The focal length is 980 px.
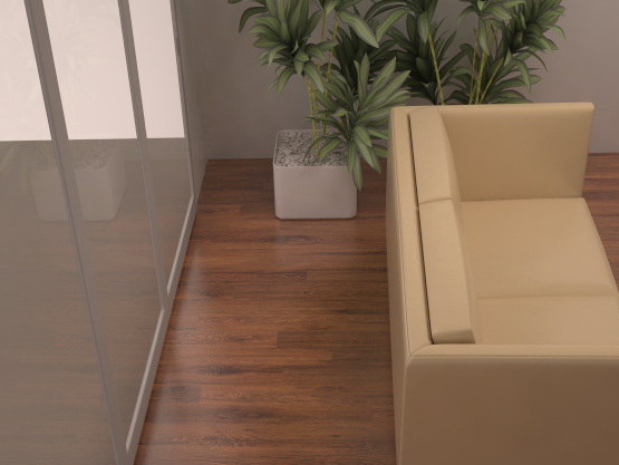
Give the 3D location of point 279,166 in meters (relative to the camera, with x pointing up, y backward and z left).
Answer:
(0.33, -5.06, 0.16)

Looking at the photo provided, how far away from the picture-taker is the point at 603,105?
5595mm

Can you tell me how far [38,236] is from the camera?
8.54 ft

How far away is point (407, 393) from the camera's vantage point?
301 centimetres

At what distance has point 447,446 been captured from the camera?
3119 mm

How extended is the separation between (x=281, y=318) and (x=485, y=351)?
1.64m

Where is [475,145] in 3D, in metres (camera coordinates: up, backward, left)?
(0.37, -4.44, -0.72)

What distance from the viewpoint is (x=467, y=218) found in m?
4.39

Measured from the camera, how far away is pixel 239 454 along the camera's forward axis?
3.72m

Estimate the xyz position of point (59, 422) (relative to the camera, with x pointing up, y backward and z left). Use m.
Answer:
(-0.54, -2.74, 0.72)

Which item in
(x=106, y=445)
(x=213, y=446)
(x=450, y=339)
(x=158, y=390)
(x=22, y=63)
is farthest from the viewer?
(x=158, y=390)

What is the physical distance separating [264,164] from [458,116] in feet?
5.35

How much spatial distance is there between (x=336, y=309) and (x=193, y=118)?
1443 millimetres

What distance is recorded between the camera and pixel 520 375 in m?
2.96

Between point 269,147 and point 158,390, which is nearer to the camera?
point 158,390

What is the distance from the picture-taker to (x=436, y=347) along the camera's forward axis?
298cm

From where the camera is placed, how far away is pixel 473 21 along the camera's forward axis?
17.6 feet

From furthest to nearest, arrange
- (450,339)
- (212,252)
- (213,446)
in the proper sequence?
(212,252)
(213,446)
(450,339)

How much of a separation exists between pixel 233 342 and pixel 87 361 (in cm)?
132

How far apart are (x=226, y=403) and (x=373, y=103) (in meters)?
1.70

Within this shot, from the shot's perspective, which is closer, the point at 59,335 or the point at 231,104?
the point at 59,335

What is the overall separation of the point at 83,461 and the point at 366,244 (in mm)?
2329

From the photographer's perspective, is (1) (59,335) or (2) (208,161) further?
(2) (208,161)
